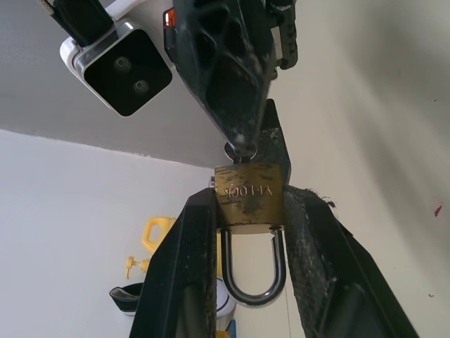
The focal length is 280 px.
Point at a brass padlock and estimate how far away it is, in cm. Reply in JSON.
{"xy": [249, 195], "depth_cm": 9.4}
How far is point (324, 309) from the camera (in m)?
0.06
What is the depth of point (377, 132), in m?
0.22
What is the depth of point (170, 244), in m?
0.07
